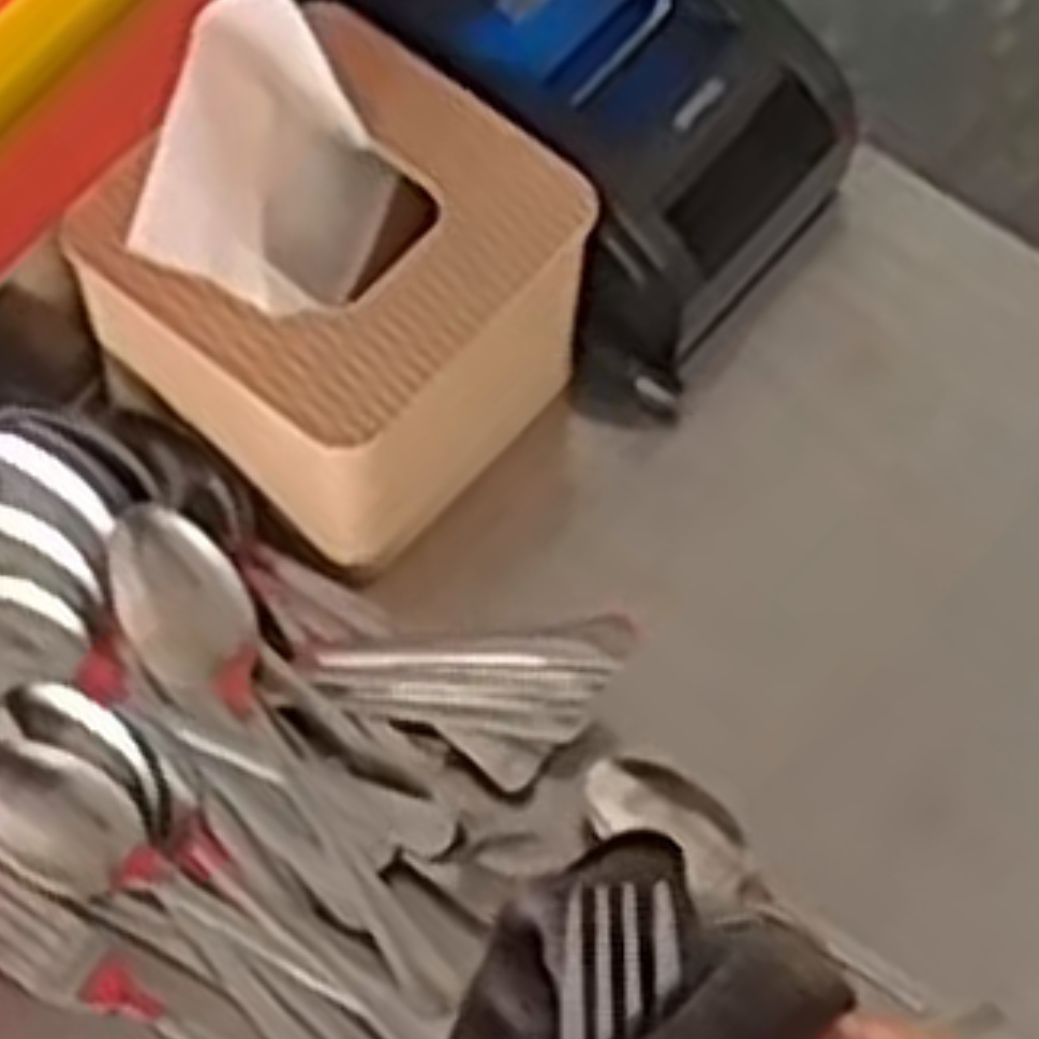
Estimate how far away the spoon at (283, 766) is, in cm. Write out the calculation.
Edge pixels: (107, 593), (462, 985)
Real span parallel to the image plane ≈ 16.3 cm
Span in pixels = sqrt((462 - 107)^2 + (985 - 593)^2) = 529 px
Focal length ≈ 2330 px
Distance = focal length * real span / span in pixels = 2330 * 16.3 / 529 = 71.8 cm
